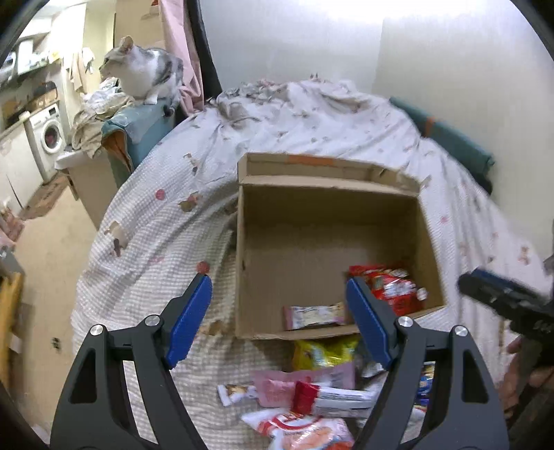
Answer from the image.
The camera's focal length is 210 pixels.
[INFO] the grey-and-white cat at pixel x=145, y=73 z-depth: 35.0 cm
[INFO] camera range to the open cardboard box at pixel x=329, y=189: 27.3 cm
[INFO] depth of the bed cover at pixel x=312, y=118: 89.3 cm
